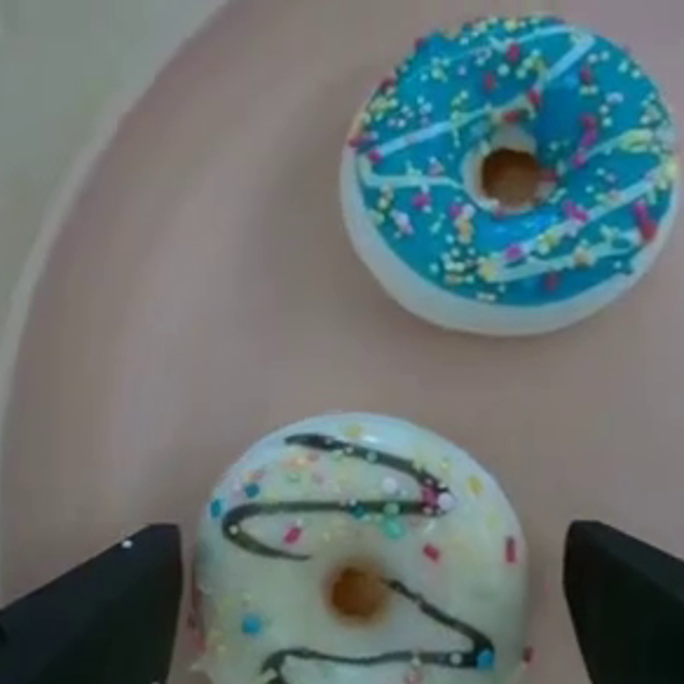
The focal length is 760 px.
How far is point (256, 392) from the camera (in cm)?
11.3
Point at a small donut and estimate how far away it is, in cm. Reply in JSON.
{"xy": [509, 165], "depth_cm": 10.6}
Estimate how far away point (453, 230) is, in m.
0.10
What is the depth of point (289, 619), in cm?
9.6
